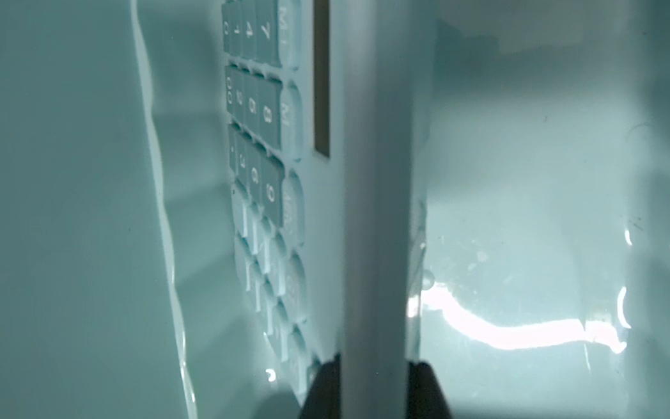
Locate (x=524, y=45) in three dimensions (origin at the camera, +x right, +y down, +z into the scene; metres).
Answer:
(0.066, -0.053, 0.137)

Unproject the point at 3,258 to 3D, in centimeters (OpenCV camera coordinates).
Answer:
(-8.2, 1.0, 12.0)

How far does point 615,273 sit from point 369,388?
5.29 inches

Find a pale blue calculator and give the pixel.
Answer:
(373, 137)

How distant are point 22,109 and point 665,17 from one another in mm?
185

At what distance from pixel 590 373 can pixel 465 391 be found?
5.2 cm

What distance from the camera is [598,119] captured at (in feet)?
0.45

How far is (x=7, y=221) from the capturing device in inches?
4.69

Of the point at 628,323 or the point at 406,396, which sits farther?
the point at 628,323

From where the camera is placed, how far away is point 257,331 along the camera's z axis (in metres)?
0.20

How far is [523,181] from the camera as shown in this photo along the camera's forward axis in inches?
6.00

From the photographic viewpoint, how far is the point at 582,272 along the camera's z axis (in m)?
0.16

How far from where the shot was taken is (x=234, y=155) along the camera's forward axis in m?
0.16

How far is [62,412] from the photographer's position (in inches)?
5.54

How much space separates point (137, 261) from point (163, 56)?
6.4cm

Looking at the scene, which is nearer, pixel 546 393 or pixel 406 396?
pixel 406 396

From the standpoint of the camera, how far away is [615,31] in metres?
0.13

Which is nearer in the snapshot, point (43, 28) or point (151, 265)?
point (43, 28)
